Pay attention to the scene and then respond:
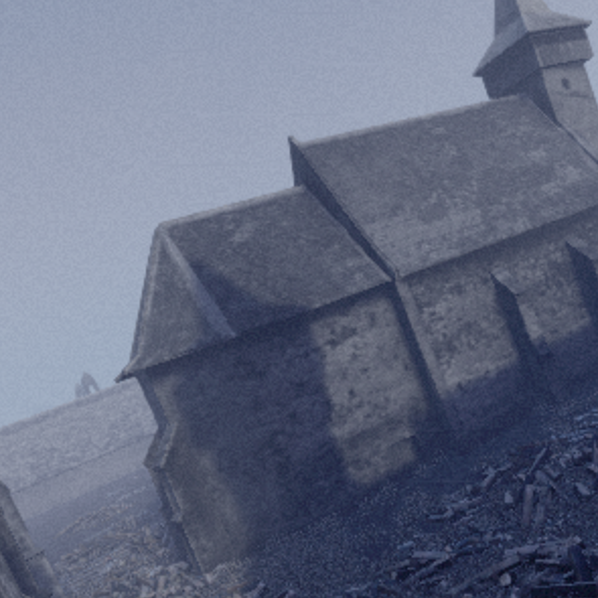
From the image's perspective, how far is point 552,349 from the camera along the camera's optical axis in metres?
25.0

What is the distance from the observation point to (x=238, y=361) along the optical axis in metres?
21.7

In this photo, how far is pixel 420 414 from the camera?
76.8 ft

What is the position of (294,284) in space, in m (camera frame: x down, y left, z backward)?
(-0.40, -0.04, -23.02)

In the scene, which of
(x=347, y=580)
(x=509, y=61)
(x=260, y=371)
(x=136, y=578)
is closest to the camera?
(x=347, y=580)

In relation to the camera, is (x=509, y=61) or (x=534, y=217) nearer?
(x=534, y=217)

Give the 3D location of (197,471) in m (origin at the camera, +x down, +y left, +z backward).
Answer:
(5.89, 3.25, -22.44)

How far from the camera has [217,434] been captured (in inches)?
870

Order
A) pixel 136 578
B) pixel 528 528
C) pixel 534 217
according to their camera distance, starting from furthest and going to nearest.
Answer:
pixel 534 217
pixel 136 578
pixel 528 528

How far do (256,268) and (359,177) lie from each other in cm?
611

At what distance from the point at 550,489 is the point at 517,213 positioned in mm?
14206

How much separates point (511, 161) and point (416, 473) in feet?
48.2

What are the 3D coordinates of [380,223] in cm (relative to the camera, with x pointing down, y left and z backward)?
(-276, -322, -2491)

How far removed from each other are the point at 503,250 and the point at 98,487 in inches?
2159

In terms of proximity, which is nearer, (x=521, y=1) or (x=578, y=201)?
(x=578, y=201)

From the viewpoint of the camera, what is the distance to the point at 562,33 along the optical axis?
3089cm

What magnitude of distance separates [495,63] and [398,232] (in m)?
13.3

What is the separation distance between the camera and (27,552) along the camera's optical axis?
82.6 feet

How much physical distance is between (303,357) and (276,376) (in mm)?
1117

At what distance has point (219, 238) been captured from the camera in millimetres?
24782

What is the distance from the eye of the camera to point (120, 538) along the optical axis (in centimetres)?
3371

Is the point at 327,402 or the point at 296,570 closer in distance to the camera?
the point at 296,570

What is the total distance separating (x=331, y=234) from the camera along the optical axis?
2514 cm
